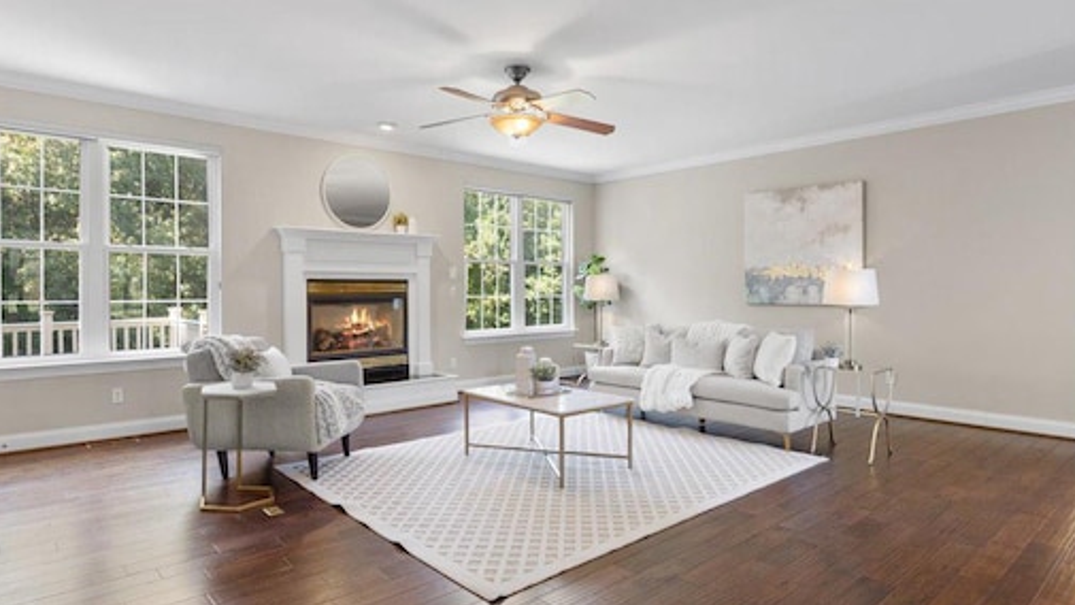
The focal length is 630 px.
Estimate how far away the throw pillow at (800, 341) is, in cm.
494.5
